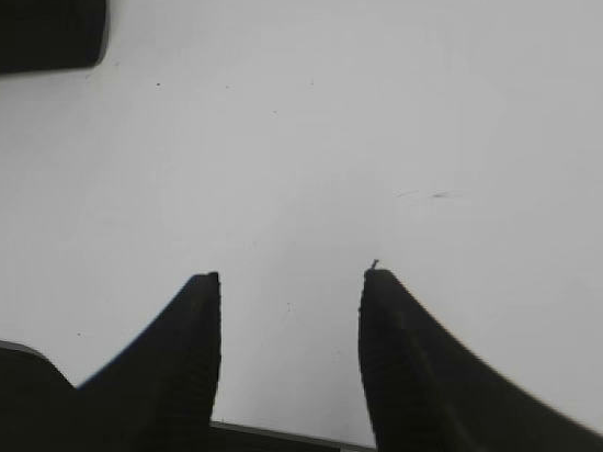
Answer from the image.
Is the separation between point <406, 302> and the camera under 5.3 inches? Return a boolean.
True

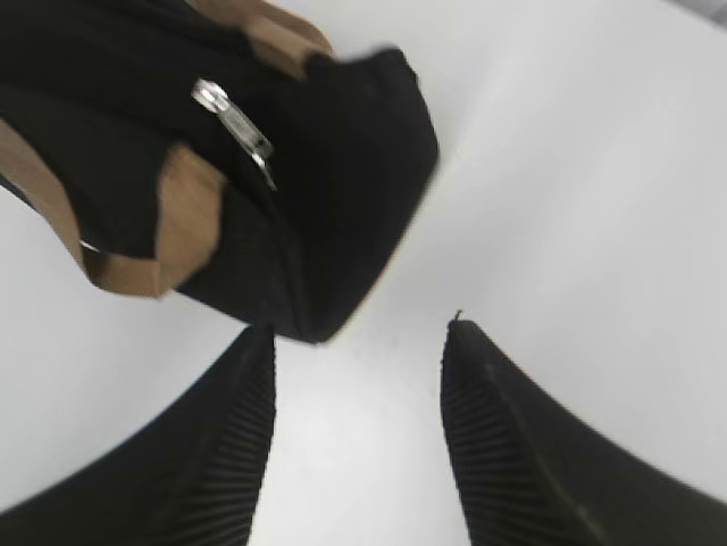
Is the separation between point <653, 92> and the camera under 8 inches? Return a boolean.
False

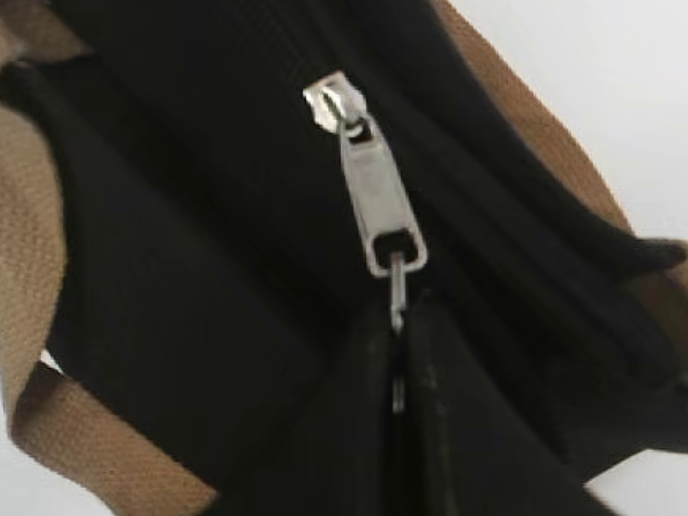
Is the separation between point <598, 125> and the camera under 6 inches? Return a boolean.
False

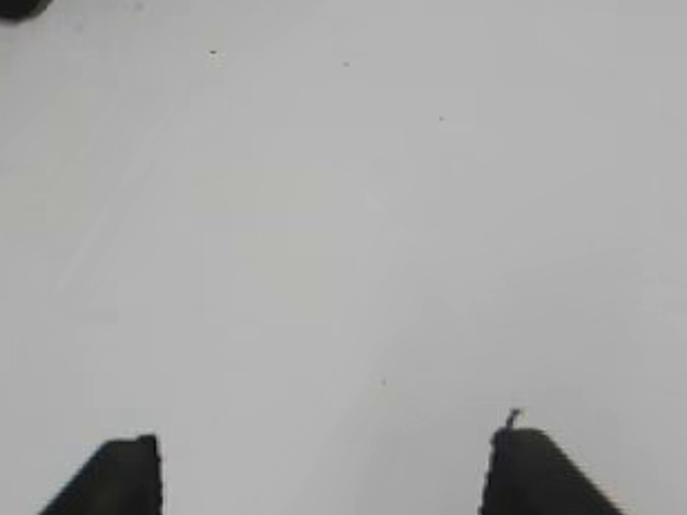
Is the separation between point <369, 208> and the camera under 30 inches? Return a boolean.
True

